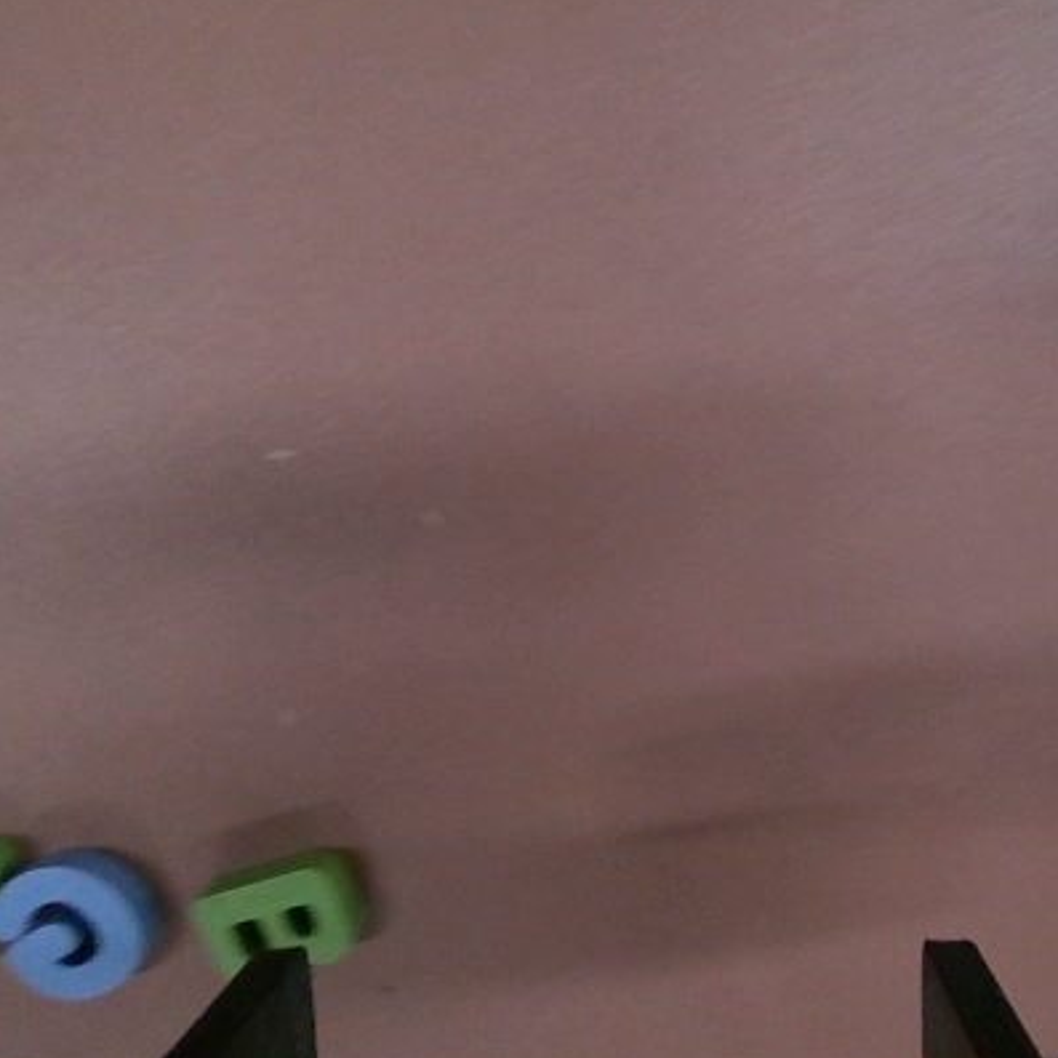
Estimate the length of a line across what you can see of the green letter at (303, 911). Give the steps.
Physical size ≈ 3.4 cm
Edge pixels: (203, 940), (362, 895)
Size in the image = sqrt((362 - 203)^2 + (940 - 895)^2) = 165 px
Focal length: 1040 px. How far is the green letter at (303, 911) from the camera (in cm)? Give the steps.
Depth = focal length * physical size / size in the image = 1040 * 3.4 / 165 = 21.4 cm
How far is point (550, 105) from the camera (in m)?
0.181
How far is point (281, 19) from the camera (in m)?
0.178
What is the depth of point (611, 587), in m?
0.201
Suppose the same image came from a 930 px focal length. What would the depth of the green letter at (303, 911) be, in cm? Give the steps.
Depth = focal length * physical size / size in the image = 930 * 3.4 / 165 = 19.2 cm
